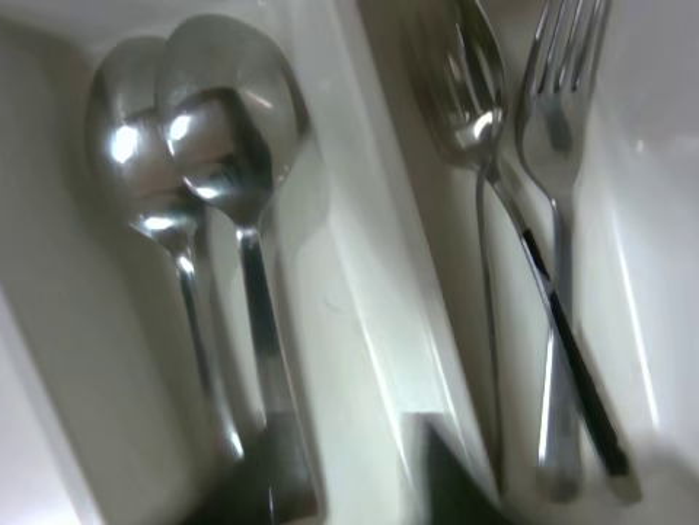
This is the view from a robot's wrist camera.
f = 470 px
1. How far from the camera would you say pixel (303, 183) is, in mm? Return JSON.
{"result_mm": 162}
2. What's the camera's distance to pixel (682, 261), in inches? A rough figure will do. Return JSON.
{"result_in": 7}
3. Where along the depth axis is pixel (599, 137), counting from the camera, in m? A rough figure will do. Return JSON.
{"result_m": 0.18}
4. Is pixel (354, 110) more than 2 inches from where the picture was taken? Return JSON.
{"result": true}
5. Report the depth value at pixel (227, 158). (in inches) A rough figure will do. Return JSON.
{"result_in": 6}
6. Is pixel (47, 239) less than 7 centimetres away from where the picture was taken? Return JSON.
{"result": false}
